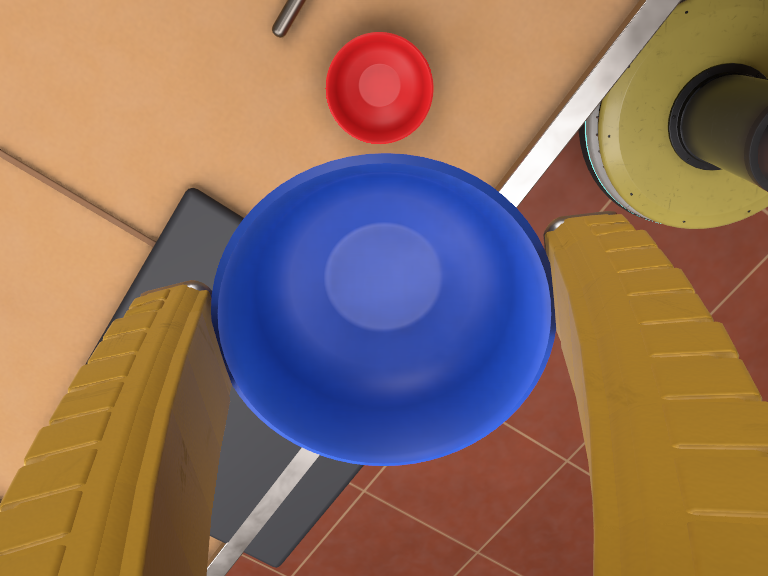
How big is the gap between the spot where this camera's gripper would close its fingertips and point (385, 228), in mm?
27

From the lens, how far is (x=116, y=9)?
673mm

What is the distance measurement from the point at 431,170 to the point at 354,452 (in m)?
0.080

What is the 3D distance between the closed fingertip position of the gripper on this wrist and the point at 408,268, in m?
0.024

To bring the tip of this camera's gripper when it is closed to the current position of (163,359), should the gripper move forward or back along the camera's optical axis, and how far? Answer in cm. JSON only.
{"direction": "back", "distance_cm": 3.8}

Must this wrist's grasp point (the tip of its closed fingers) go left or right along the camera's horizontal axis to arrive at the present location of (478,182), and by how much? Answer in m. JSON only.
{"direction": "right", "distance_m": 0.022}

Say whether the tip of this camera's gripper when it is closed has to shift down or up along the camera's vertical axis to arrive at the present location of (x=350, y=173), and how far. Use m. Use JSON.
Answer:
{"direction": "up", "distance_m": 0.030}

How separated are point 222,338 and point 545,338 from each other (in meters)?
0.081

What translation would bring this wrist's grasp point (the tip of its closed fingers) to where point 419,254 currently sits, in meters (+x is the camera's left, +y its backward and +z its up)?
(-0.011, -0.019, 0.014)

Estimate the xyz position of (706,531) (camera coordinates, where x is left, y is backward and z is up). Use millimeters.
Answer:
(-33, -66, -25)

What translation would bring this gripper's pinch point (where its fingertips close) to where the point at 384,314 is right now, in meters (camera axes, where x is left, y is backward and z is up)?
(0.000, -0.027, -0.004)

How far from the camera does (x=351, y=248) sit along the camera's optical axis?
18.7 cm

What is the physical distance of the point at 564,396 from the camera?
1.787 meters

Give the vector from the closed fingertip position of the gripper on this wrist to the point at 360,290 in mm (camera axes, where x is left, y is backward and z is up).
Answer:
(7, -24, 3)

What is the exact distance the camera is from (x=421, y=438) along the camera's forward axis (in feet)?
0.591

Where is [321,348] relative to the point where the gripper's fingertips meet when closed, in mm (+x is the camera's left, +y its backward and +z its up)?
(18, -25, -14)

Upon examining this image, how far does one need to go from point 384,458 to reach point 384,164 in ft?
0.265

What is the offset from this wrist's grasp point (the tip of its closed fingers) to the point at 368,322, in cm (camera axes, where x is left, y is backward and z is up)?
(0.4, -2.8, -0.6)

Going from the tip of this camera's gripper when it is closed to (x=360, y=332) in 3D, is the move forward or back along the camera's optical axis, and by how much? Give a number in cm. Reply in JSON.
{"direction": "forward", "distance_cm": 2.8}

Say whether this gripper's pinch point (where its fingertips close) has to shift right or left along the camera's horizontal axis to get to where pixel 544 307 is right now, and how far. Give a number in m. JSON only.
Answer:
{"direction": "right", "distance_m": 0.040}
